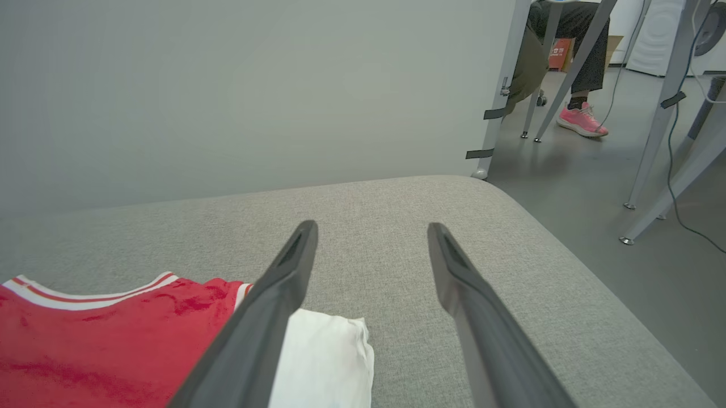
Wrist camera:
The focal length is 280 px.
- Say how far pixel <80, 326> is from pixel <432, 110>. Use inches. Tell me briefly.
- Around 23.6 inches.
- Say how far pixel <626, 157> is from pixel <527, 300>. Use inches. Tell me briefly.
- Around 67.7 inches.
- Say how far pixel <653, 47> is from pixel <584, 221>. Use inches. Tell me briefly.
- Around 106.0 inches.
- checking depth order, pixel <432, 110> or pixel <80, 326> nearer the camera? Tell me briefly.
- Pixel <80, 326> is nearer the lens.
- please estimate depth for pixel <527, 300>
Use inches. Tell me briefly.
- Somewhere near 9.6 inches.
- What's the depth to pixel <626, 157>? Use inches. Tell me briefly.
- The camera is 55.0 inches from pixel <626, 157>.
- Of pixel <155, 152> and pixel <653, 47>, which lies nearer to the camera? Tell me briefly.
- Pixel <155, 152>, it seems.
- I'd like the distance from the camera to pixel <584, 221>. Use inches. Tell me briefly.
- Depth: 40.2 inches.
